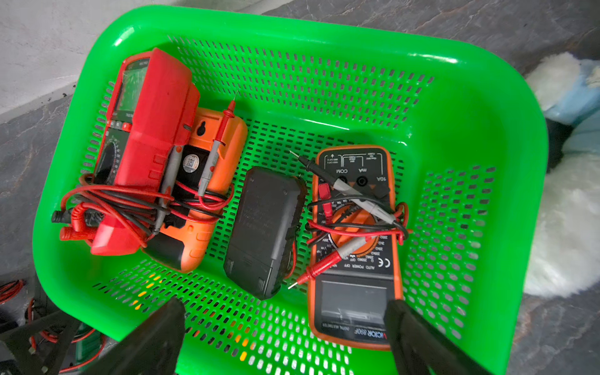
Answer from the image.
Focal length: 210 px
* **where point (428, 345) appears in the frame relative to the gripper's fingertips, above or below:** below
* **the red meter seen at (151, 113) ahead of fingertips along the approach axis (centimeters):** 12
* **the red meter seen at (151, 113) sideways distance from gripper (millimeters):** 117 left
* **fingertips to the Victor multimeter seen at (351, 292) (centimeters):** 11
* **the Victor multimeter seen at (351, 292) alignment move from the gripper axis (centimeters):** 5 right / 7 down
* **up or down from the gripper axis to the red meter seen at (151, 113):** up
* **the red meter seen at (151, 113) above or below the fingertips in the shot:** above
